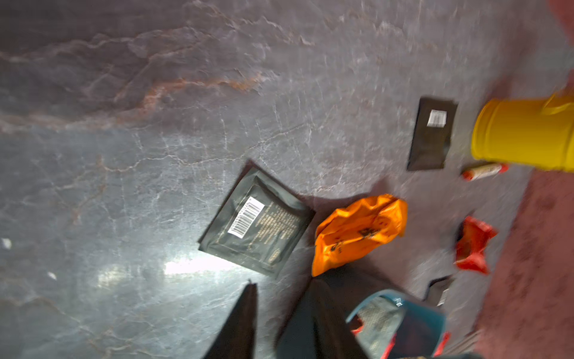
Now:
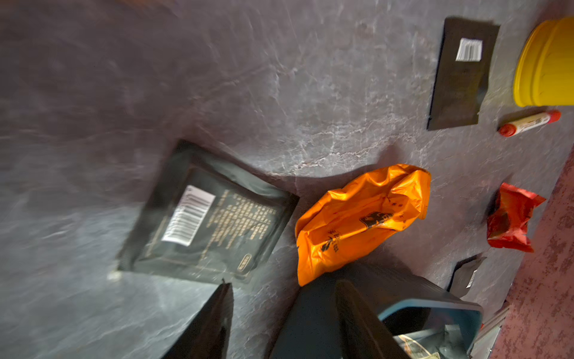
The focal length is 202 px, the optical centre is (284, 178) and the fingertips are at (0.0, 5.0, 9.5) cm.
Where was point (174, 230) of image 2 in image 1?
[235, 226]
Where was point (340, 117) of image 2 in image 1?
[347, 158]
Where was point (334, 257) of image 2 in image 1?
[338, 256]
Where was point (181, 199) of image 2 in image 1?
[244, 205]
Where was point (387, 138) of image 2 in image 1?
[378, 174]
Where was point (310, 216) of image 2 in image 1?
[325, 225]
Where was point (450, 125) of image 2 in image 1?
[423, 168]
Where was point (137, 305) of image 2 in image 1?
[202, 278]
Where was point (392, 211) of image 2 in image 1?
[379, 228]
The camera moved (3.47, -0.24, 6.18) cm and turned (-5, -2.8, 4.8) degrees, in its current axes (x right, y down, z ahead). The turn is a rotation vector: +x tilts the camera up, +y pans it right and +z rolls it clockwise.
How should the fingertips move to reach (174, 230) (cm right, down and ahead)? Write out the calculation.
Match in image 1: (235, 226)
Lens distortion: small
Corrected for the turn = (235, 226) rotated by (5, 2.8, -4.8) degrees = (249, 211)
Disparity in x = 249 - 174 = 75 px
Pixels from centre = 249 - 284 = -35 px
Depth = (focal length * move right - pixels from centre * move ahead) / disparity = (202 * 3.47 - (-35) * 6.18) / 75 = (700.94 - (-216.3)) / 75 = 917.24 / 75 = 12.2 cm
Right of the camera: about -6.7 cm
Down from the camera: about 3.0 cm
Offset = (right, down, depth) - fingertips = (-6.7, 3.0, 12.2) - (0.0, 5.0, 9.5) = (-6.7, -2.0, 2.7) cm
Would closing now pinch that exact spot? no
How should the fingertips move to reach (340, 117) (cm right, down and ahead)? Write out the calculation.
Match in image 1: (347, 158)
Lens distortion: small, but non-square pixels can throw off triangulation
Depth by eye: about 15.4 cm
Right of the camera: about 4.3 cm
Down from the camera: about -4.4 cm
Offset = (right, down, depth) - fingertips = (4.3, -4.4, 15.4) - (0.0, 5.0, 9.5) = (4.3, -9.4, 5.9) cm
Would closing now pinch that exact spot? no
